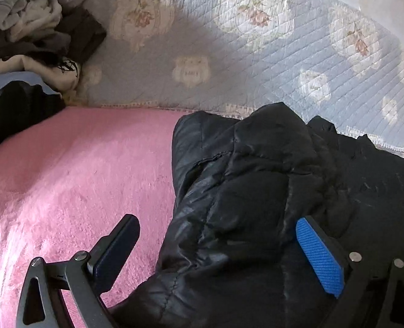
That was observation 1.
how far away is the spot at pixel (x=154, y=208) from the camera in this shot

It's 154 millimetres away.

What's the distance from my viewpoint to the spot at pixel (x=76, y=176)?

Roughly 172 millimetres.

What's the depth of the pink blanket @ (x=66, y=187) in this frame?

Looks like 158 millimetres.

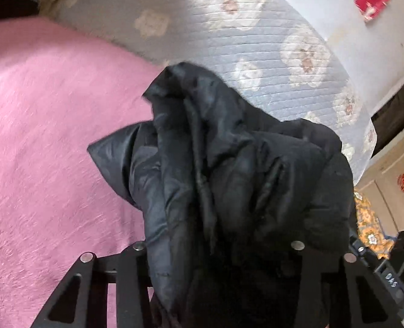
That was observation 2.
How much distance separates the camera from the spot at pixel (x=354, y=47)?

Its depth is about 446 millimetres.

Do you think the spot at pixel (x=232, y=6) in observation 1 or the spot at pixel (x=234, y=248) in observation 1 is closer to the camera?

That would be the spot at pixel (x=234, y=248) in observation 1.

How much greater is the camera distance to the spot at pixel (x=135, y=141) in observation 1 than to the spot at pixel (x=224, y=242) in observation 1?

by 128 millimetres

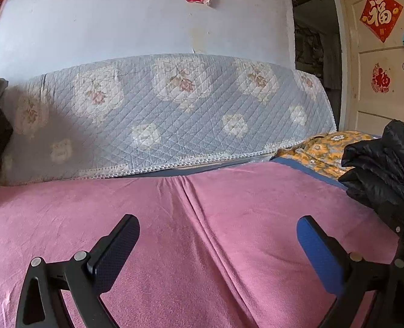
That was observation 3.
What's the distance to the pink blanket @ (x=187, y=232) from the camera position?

273 millimetres, roughly.

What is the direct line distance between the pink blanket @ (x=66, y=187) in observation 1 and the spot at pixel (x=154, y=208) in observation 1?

I get 104 millimetres.

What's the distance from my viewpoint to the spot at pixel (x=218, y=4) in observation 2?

Close to 361 millimetres.

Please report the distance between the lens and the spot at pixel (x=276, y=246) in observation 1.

It's about 103 millimetres away.

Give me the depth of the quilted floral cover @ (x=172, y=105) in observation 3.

Roughly 578 millimetres.

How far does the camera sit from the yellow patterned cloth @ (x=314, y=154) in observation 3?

516 millimetres from the camera.

